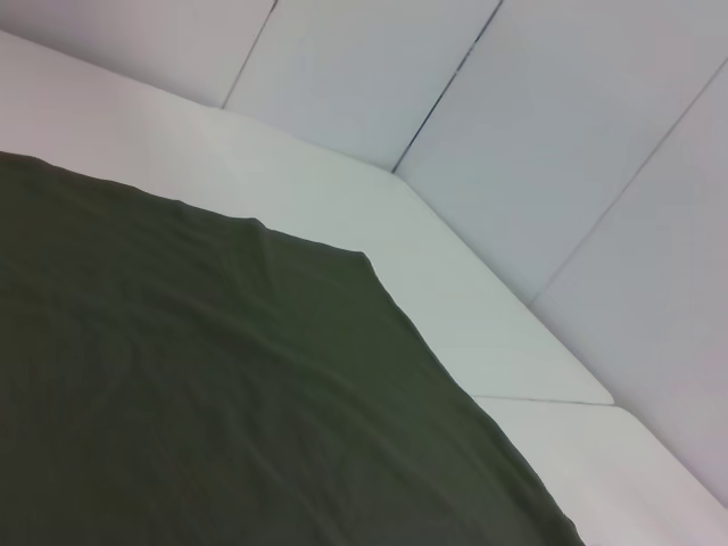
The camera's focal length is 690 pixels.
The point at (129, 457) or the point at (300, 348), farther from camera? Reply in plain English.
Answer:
The point at (300, 348), I'd say.
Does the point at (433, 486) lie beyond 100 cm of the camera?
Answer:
No
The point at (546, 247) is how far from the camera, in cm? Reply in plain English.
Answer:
107.2 cm or so.
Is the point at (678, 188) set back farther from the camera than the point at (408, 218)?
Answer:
No
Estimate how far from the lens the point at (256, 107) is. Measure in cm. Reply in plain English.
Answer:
That's 105.2 cm.
